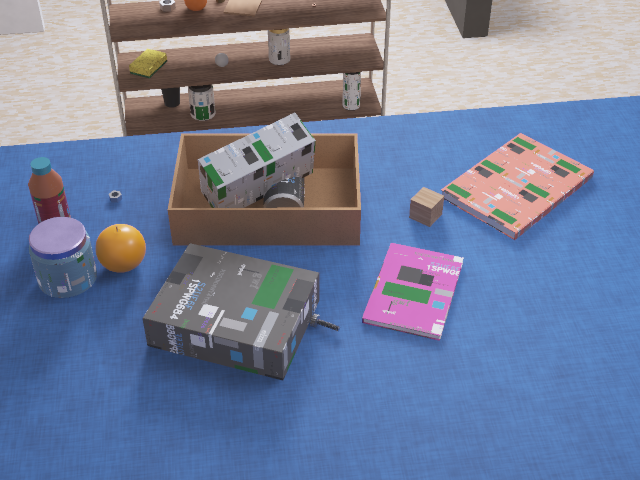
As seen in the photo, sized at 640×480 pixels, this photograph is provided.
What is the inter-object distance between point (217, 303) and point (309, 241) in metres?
0.232

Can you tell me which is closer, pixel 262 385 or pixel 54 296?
pixel 262 385

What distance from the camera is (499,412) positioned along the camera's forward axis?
1291 millimetres

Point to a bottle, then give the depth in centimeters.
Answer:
(47,191), 150.1 centimeters

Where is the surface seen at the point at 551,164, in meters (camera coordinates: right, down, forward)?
(0.402, -0.131, 1.666)

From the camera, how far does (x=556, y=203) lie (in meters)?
1.599

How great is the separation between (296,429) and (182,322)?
0.719ft

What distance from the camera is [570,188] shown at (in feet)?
5.305

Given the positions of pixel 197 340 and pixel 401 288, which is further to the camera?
pixel 401 288

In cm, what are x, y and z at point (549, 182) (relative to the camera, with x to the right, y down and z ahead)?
(39.0, -9.8, 162.9)

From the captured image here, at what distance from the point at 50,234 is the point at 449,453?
0.656m

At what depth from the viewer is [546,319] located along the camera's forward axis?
1.417 meters

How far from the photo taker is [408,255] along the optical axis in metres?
1.503

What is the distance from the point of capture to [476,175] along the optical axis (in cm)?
164.3

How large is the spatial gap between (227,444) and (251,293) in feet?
0.744

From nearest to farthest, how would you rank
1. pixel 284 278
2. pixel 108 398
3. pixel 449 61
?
pixel 108 398 → pixel 284 278 → pixel 449 61

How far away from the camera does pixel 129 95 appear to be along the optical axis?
3.533 m

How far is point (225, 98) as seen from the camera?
9.642 ft
